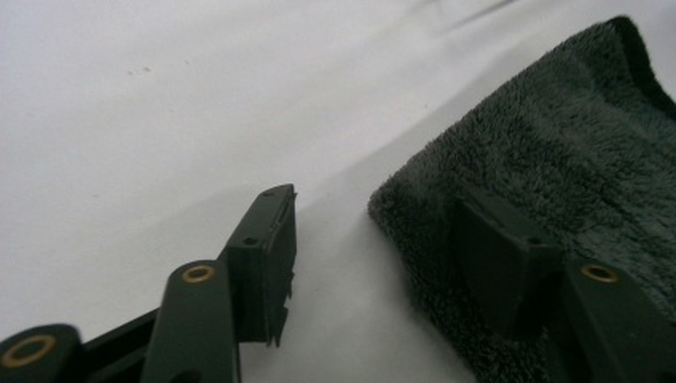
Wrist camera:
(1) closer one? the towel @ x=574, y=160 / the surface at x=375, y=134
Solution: the towel @ x=574, y=160
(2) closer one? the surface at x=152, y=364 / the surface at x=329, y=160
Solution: the surface at x=152, y=364
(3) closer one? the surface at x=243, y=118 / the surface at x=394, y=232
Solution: the surface at x=394, y=232
